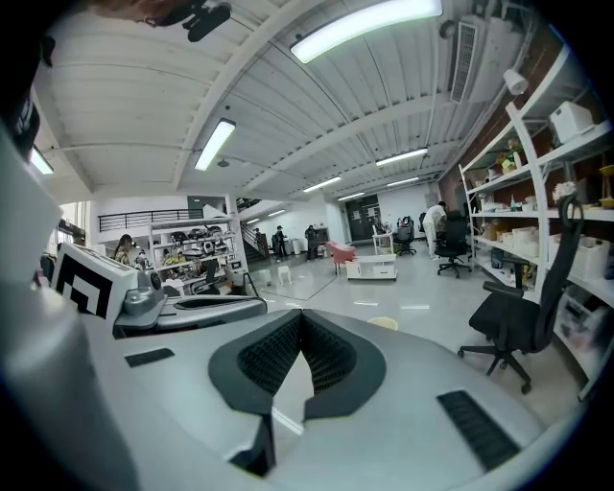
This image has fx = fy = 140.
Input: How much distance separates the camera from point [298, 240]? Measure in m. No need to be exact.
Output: 5.98 metres
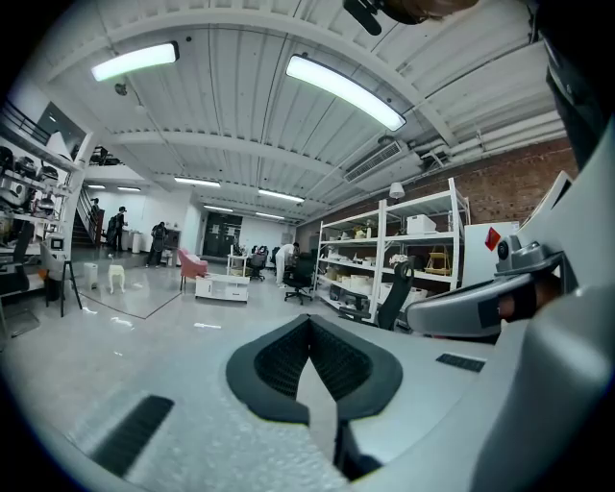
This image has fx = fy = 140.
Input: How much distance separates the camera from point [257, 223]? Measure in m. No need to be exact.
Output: 6.10 metres
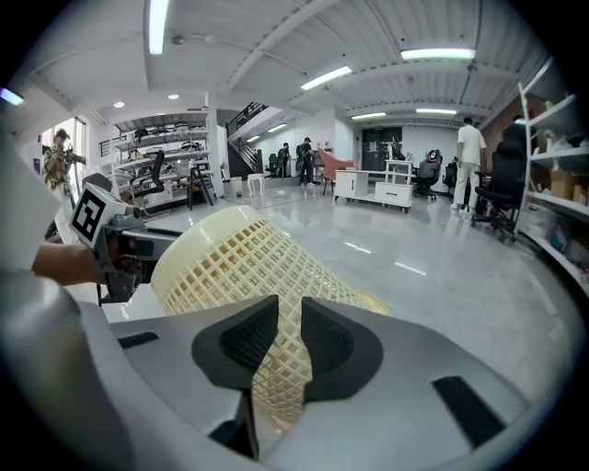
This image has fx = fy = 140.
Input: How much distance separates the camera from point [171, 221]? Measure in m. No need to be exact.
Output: 1.42 metres
